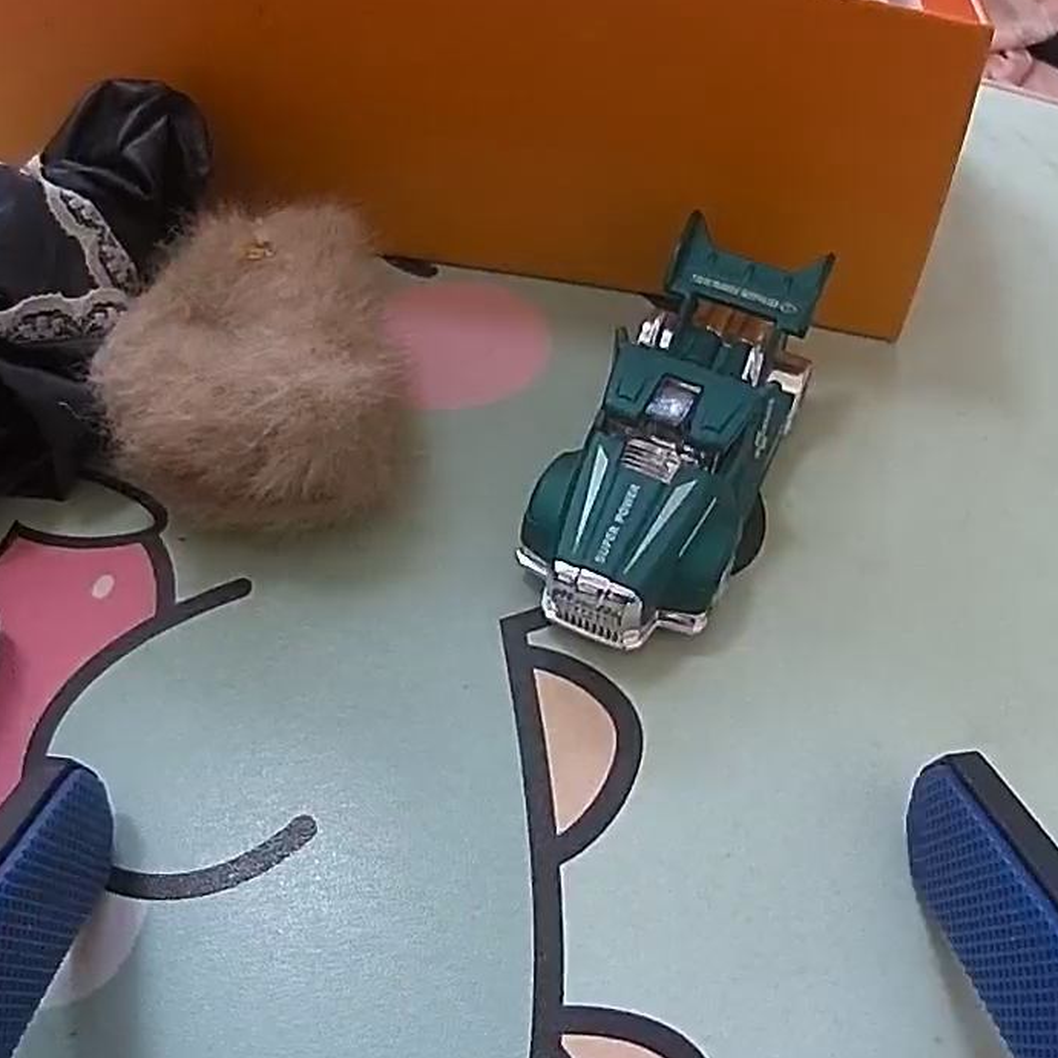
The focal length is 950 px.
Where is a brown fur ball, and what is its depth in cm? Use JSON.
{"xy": [249, 384], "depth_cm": 14.6}
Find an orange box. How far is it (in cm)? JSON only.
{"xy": [529, 43], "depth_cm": 15.6}
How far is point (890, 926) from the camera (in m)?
0.118
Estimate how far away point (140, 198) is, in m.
0.165
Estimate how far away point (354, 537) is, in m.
0.169
